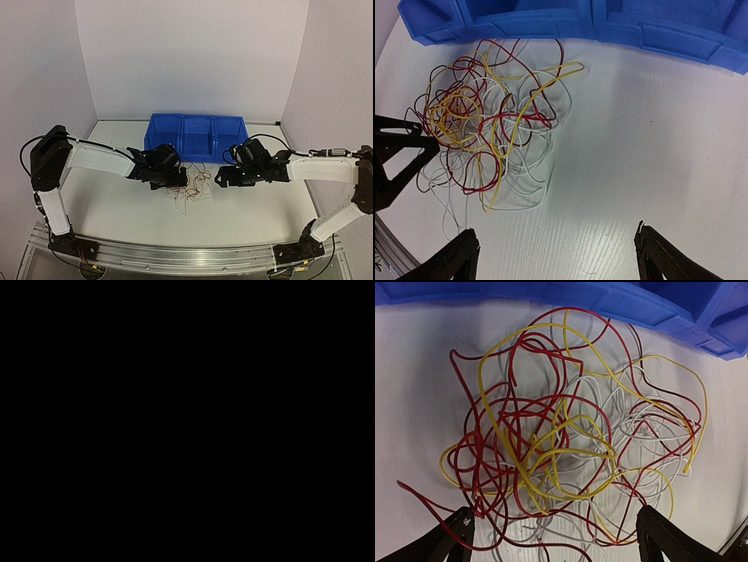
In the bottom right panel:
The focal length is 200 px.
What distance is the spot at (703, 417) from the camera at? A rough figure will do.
about 22 cm
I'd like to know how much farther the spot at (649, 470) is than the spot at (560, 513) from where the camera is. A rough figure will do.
about 3 cm
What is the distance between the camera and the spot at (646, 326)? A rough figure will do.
about 16 cm
